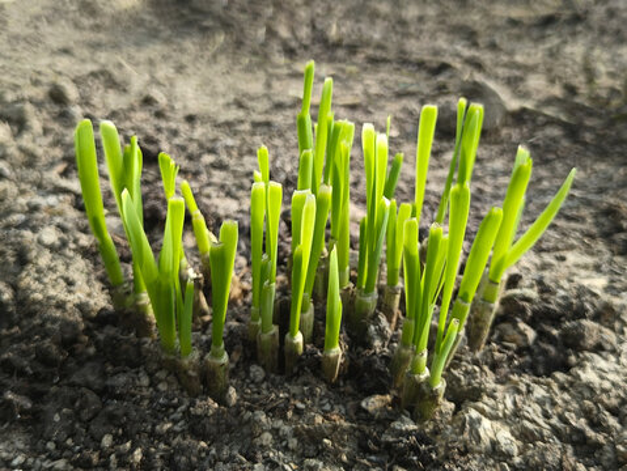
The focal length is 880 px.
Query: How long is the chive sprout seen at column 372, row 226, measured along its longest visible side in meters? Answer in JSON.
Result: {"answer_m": 0.078}
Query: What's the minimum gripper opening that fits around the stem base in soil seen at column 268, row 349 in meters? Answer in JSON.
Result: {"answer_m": 0.008}
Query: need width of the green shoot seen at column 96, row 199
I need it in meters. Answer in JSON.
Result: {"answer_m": 0.006}
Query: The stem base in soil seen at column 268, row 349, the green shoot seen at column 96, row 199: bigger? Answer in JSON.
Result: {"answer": "green shoot"}
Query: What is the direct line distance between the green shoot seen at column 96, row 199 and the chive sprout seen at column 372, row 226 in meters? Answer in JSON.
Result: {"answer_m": 0.102}
